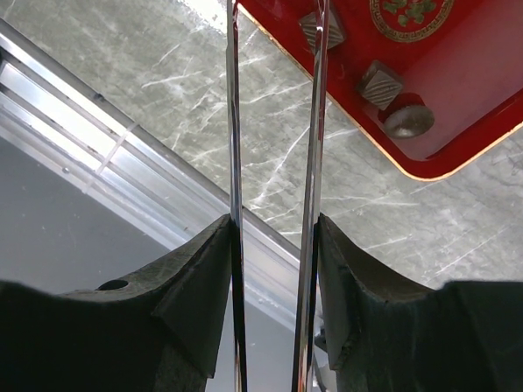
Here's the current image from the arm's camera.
Which way is the red tray near (469, 39) from the fingertips, left or right, and how far (cm)?
13.2 right
Tool tip moves 33 cm along its heading. Still short of the red tray near (469, 39) afterwards? Return a boolean.
False
